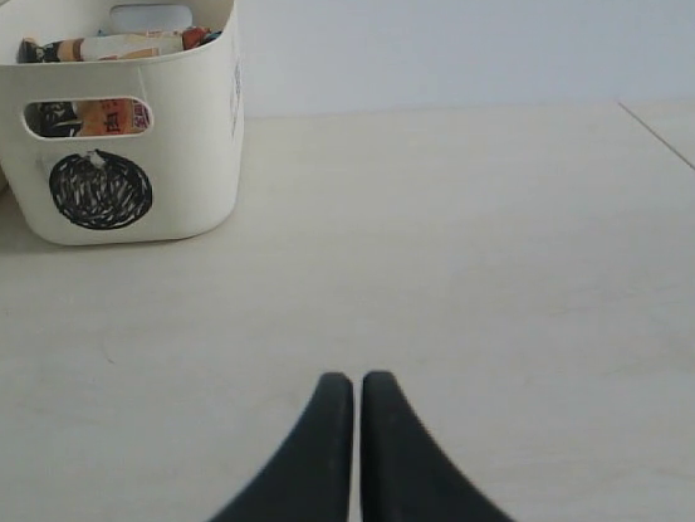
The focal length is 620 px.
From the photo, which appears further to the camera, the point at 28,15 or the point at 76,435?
the point at 28,15

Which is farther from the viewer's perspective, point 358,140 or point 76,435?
point 358,140

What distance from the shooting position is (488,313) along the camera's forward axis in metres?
0.396

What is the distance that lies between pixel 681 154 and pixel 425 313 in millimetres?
345

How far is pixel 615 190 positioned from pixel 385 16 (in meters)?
0.278

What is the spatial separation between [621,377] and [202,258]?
0.945ft

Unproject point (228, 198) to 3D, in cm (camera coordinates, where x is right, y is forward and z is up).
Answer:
(-9.3, 48.6, 4.9)

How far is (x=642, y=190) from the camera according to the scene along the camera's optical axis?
52.1 cm

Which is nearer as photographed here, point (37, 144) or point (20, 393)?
point (20, 393)

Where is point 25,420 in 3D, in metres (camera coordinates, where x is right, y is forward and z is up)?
(-0.170, 0.337, -0.084)

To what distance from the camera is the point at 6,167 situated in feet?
1.416

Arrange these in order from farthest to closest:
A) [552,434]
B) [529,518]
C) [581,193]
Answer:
1. [581,193]
2. [552,434]
3. [529,518]

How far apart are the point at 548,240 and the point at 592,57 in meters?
0.293

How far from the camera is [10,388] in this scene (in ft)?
1.166

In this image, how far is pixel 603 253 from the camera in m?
0.448

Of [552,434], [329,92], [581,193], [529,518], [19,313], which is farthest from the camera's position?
[329,92]

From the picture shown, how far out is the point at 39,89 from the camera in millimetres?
386

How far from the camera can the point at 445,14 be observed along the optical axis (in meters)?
0.614

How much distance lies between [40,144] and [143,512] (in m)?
0.248

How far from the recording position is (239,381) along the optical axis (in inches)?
13.95

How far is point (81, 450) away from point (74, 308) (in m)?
0.120

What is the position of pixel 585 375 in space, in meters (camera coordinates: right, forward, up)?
(0.135, 0.352, -0.065)

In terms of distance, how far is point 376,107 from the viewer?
2.192 feet
